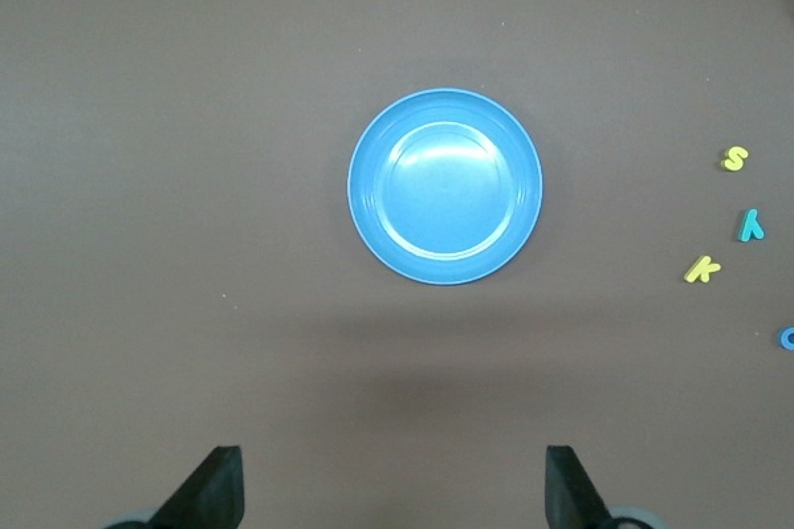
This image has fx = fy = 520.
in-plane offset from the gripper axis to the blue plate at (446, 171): right: 1.1 inches, up: 4.9 inches
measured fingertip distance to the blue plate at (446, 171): 15.9 inches
